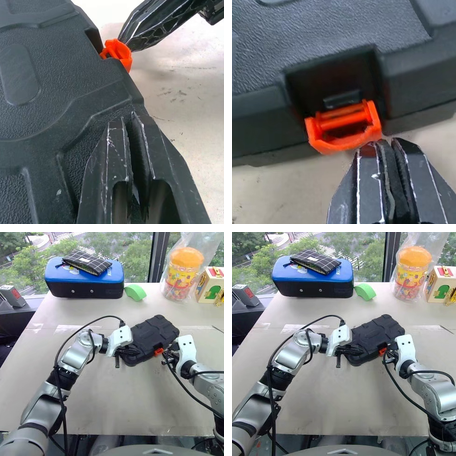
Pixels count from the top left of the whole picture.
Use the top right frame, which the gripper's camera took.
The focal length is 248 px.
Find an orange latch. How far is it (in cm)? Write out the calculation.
Location: (343, 125)
Edges: (308, 138), (379, 118)
Span in the image = sqrt((379 - 308)**2 + (138 - 118)**2) = 74 px
True span ~ 2.4 cm
Depth = focal length * true span / span in the image = 248 * 2.4 / 74 = 8.0 cm
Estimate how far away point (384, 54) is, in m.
0.075
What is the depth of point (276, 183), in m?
0.117
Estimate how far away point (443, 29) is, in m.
0.076
